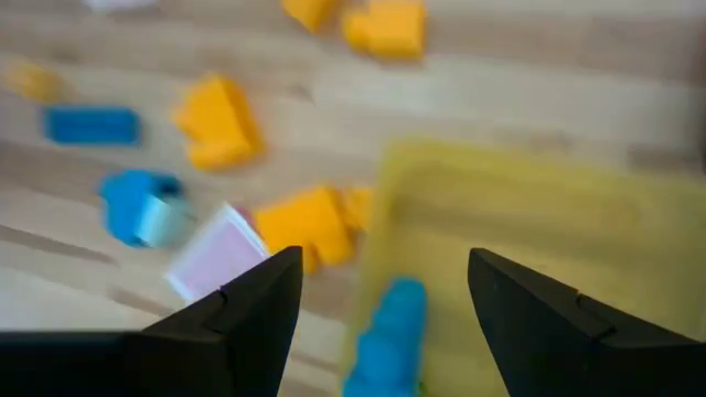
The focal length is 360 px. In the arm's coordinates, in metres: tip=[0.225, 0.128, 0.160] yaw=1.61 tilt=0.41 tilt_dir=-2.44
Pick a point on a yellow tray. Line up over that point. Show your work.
Yellow tray: pixel (601, 227)
Going straight down, the gripper lands at: (426, 216)
Offset right in the picture ≈ 0.121 m
Offset up in the picture ≈ -0.006 m
Picture right, in the arm's axes = (cos(yaw), sin(yaw)) = (cos(1.61), sin(1.61)) = (-0.039, 0.999)
Picture up, in the arm's axes = (-sin(yaw), cos(yaw)) = (-0.999, -0.039)
Move = offset right × picture right + offset up × picture up = 0.121 × (-0.039, 0.999) + (-0.006) × (-0.999, -0.039) = (0.001, 0.121) m
New position = tip + move = (0.225, 0.128) + (0.001, 0.121) = (0.226, 0.249) m
Distance to move = √(0.001² + 0.121²) = 0.121 m
Lined up already (within 0.02 m)? 0.121 ≥ 0.02, so no
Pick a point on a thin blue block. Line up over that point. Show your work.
Thin blue block: pixel (77, 125)
Going straight down, the gripper lands at: (426, 216)
Offset right in the picture ≈ -0.324 m
Offset up in the picture ≈ 0.079 m
Picture right, in the arm's axes = (cos(yaw), sin(yaw)) = (cos(1.61), sin(1.61)) = (-0.039, 0.999)
Picture up, in the arm's axes = (-sin(yaw), cos(yaw)) = (-0.999, -0.039)
Move = offset right × picture right + offset up × picture up = -0.324 × (-0.039, 0.999) + 0.079 × (-0.999, -0.039) = (-0.066, -0.327) m
New position = tip + move = (0.225, 0.128) + (-0.066, -0.327) = (0.159, -0.199) m
Distance to move = √((-0.066)² + (-0.327)²) = 0.334 m
Lined up already (within 0.02 m)? 0.334 ≥ 0.02, so no
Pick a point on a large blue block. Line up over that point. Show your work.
Large blue block: pixel (128, 188)
Going straight down, the gripper lands at: (426, 216)
Offset right in the picture ≈ -0.247 m
Offset up in the picture ≈ 0.020 m
Picture right, in the arm's axes = (cos(yaw), sin(yaw)) = (cos(1.61), sin(1.61)) = (-0.039, 0.999)
Picture up, in the arm's axes = (-sin(yaw), cos(yaw)) = (-0.999, -0.039)
Move = offset right × picture right + offset up × picture up = -0.247 × (-0.039, 0.999) + 0.020 × (-0.999, -0.039) = (-0.010, -0.248) m
New position = tip + move = (0.225, 0.128) + (-0.010, -0.248) = (0.215, -0.120) m
Distance to move = √((-0.010)² + (-0.248)²) = 0.248 m
Lined up already (within 0.02 m)? 0.248 ≥ 0.02, so no
